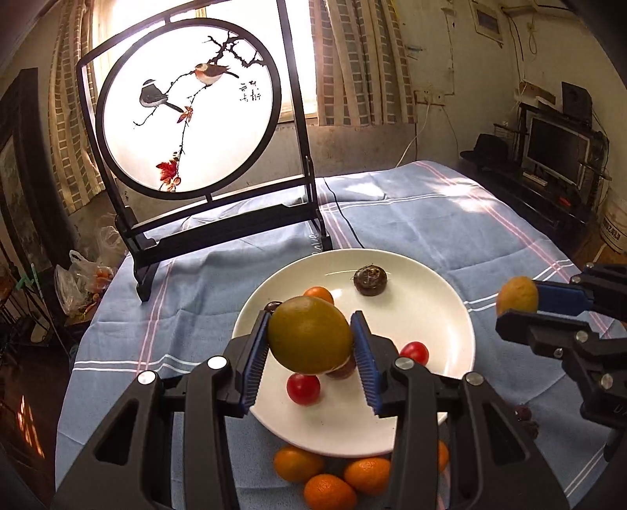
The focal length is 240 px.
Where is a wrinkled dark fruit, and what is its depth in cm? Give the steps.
Pixel: (368, 280)
Edges: (353, 280), (387, 280)
Size in pixels = 387 - 353 = 34 px
Real size: about 4.3 cm
Depth = focal length * real size / size in pixels = 240 * 4.3 / 34 = 30.4 cm
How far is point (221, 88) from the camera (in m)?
0.273
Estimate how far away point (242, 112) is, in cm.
30.7
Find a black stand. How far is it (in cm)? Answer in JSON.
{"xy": [149, 252], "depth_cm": 38.4}
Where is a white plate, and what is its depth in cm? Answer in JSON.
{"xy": [419, 307], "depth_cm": 26.7}
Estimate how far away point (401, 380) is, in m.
0.070
